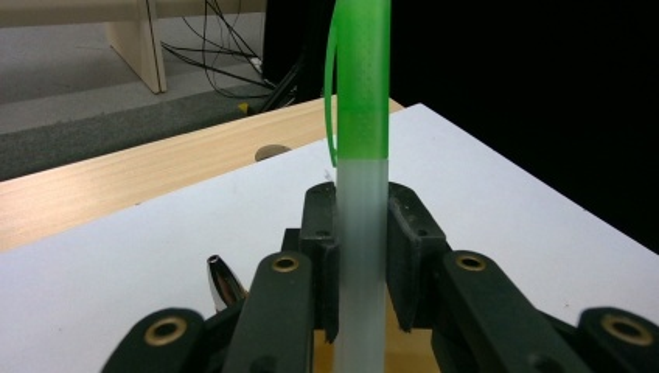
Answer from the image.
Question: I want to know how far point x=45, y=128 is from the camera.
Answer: Looking through the camera, point x=45, y=128 is about 129.1 cm away.

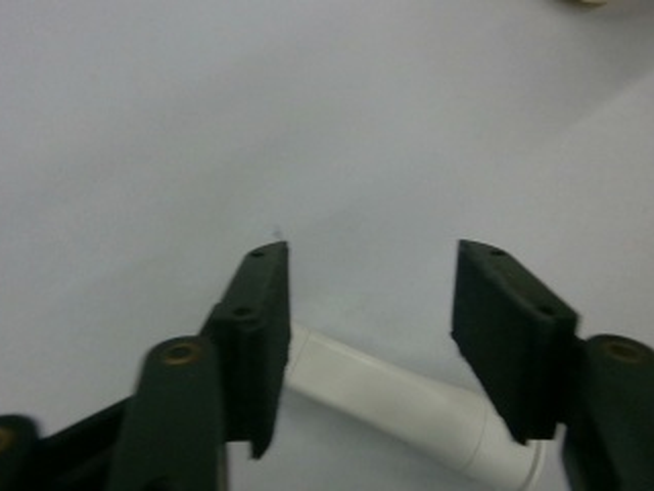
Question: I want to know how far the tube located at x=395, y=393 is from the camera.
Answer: Looking through the camera, the tube located at x=395, y=393 is about 13.6 cm away.

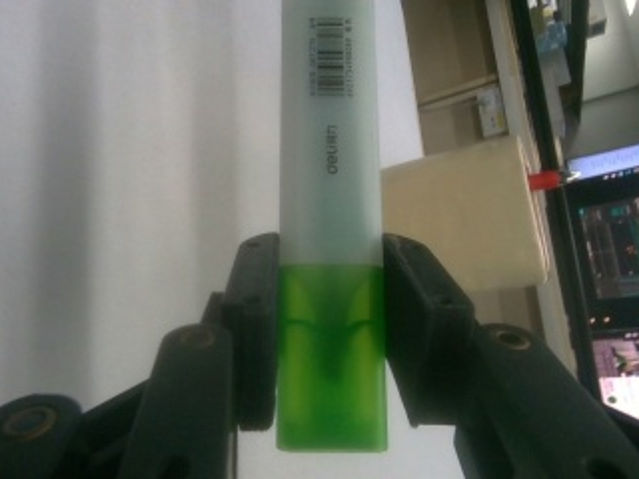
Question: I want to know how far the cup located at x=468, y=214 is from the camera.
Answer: Looking through the camera, the cup located at x=468, y=214 is about 24.2 cm away.

